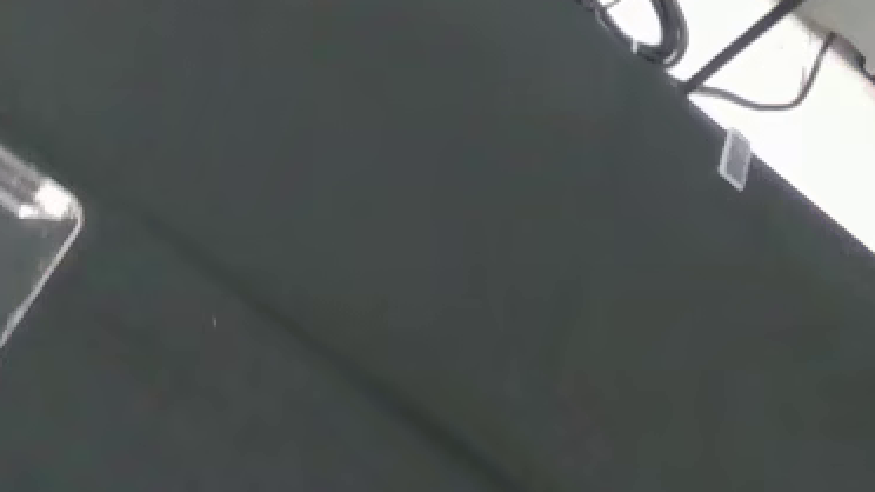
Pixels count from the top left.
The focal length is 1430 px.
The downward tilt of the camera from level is 39°.
